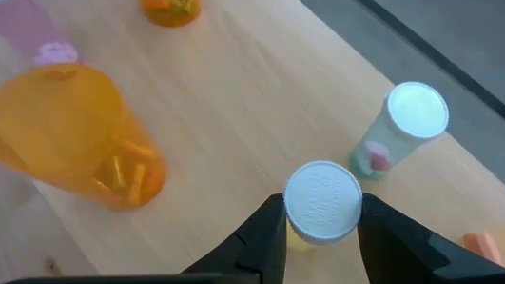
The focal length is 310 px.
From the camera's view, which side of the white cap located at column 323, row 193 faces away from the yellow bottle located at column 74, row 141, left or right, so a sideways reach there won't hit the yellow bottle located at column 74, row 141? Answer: Right.
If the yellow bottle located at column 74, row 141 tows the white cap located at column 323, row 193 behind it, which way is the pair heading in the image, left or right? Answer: Left.
